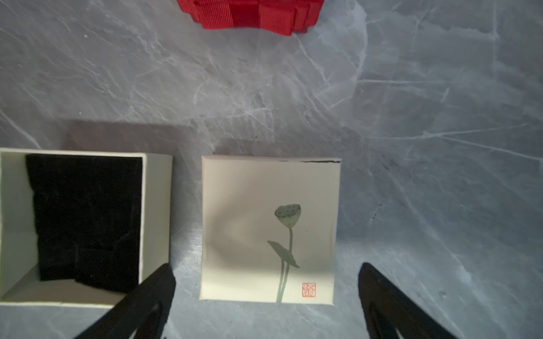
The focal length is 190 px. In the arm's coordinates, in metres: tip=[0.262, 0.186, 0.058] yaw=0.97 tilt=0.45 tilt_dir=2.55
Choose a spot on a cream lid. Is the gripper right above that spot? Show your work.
Cream lid: pixel (249, 219)
Spot straight below the gripper: (267, 250)
Error right in the image ≈ -0.011 m
Error up in the image ≈ 0.019 m
Image right, in the arm's axes = (cos(yaw), sin(yaw)) = (cos(0.97), sin(0.97)) = (0.565, 0.825)
Image up, in the arm's axes = (-sin(yaw), cos(yaw)) = (-0.825, 0.565)
Move = error right × image right + error up × image up = -0.011 × (0.565, 0.825) + 0.019 × (-0.825, 0.565) = (-0.022, 0.002) m
Target = tip + move = (0.262, 0.186) + (-0.022, 0.002) = (0.240, 0.188) m
Distance to move = √((-0.022)² + 0.002²) = 0.022 m
Lined up (within 0.02 m)? 0.022 ≥ 0.02, so no
